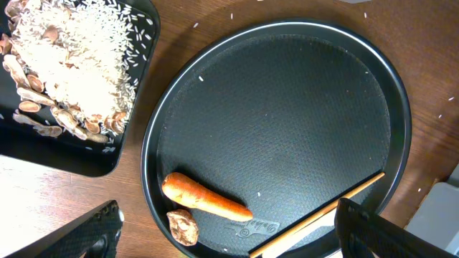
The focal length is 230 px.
In the wrist view, how should the gripper be shifted to sit in line with the chopstick at pixel column 311, row 218? right 12.5 centimeters, then down 20.8 centimeters
If the gripper were to line up with the shallow black tray at pixel column 289, row 125, would it shift left or right? right
fingertips to the chopstick at pixel column 311, row 218, forward component along the gripper's pointing direction only? approximately 18.9 centimeters
